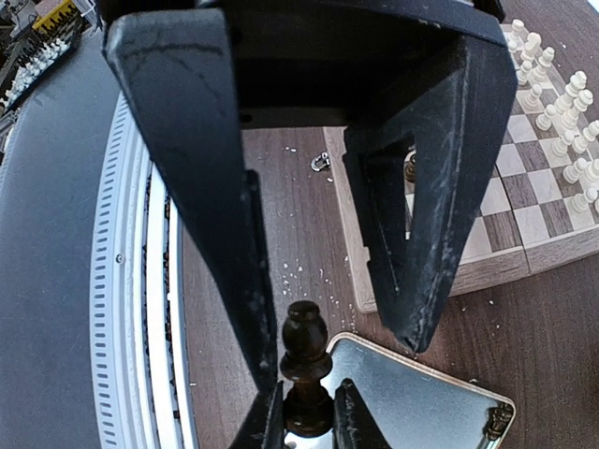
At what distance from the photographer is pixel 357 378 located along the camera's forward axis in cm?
23.1

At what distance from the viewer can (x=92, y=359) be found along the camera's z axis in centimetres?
27.6

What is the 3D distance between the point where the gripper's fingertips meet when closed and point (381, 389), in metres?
0.165

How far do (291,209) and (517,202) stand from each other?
0.201 meters

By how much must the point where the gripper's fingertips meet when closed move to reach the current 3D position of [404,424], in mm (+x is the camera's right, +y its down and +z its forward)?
(79, 107, 118)

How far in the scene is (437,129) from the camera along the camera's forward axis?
0.062 m

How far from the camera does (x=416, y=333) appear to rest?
7.5 cm

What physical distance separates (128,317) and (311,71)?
1.000 ft

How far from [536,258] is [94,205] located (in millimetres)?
475

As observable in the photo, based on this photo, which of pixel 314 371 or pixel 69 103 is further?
pixel 69 103

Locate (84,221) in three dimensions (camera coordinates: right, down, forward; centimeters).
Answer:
(-27.8, -0.1, 33.7)

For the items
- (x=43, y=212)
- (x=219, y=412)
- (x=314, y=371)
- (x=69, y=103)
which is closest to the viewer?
(x=314, y=371)

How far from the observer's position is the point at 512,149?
0.240 m

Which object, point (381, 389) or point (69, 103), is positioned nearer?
point (381, 389)

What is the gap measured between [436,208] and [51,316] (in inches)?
17.43

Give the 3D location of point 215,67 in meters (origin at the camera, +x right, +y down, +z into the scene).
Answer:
(-0.013, -0.023, 0.042)

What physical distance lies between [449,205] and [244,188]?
1.67 inches

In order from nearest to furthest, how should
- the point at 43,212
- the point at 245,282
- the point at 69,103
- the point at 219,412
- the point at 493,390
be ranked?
the point at 245,282
the point at 493,390
the point at 219,412
the point at 43,212
the point at 69,103

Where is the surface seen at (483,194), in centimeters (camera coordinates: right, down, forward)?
(4.1, -0.6, 6.4)

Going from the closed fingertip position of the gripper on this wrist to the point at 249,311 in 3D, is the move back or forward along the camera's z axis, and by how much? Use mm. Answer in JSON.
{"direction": "back", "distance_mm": 34}

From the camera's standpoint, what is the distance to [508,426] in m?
0.179

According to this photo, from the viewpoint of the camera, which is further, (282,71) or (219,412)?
(219,412)

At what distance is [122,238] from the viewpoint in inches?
12.46

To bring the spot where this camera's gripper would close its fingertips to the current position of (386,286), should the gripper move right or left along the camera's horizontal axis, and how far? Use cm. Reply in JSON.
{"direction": "right", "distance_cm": 2.3}

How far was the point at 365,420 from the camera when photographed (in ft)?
0.218

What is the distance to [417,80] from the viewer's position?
67 mm

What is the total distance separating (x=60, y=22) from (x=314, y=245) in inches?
37.37
